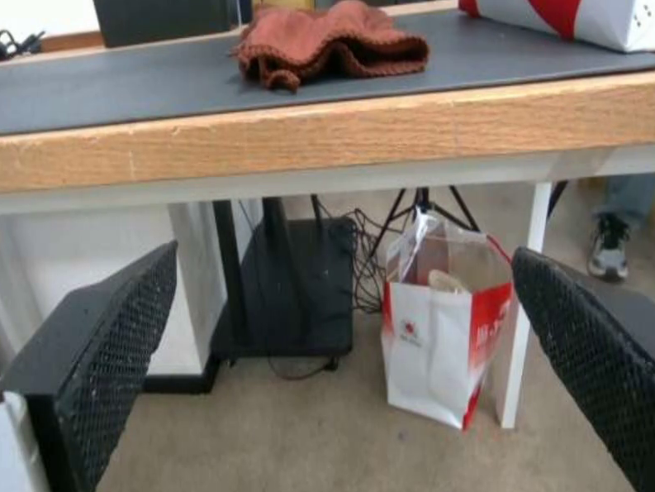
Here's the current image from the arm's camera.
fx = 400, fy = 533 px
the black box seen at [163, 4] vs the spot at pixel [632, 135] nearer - The spot at pixel [632, 135]
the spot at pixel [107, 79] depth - 33.6 centimetres
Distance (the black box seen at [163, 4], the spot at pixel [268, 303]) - 77.5 centimetres
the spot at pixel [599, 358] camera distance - 9.1 centimetres
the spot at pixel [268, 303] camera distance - 128.3 centimetres
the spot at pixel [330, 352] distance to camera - 112.2 centimetres
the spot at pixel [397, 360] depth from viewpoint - 101.4 centimetres
